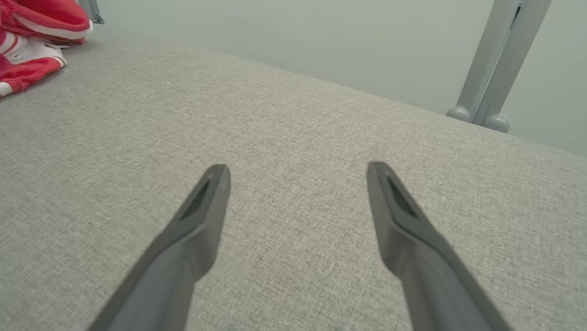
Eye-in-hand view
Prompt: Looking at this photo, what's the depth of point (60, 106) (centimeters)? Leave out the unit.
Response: 28.7

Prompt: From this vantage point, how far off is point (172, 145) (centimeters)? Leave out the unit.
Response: 25.1

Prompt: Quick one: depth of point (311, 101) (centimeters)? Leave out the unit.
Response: 32.8

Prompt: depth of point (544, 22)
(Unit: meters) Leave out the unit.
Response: 0.495

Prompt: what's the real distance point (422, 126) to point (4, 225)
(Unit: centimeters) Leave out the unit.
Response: 31.3

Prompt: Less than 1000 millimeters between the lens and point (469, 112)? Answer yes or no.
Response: yes

